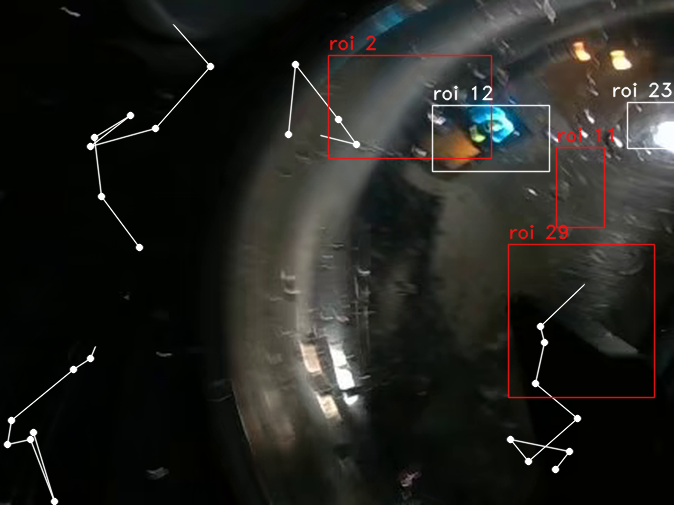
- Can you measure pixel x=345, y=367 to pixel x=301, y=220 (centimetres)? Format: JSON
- {"estimate_cm": 3.6}
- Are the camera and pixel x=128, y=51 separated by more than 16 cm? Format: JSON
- {"estimate": true}
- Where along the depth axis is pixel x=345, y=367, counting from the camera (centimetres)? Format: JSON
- {"estimate_cm": 14.0}
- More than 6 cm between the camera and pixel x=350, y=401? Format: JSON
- {"estimate": true}
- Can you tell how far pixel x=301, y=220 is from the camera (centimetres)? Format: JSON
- {"estimate_cm": 14.9}
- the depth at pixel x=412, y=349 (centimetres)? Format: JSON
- {"estimate_cm": 14.3}
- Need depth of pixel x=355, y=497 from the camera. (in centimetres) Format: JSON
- {"estimate_cm": 12.1}
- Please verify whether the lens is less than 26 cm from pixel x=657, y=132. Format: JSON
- {"estimate": true}
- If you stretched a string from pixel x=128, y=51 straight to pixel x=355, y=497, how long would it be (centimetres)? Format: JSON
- {"estimate_cm": 24.6}
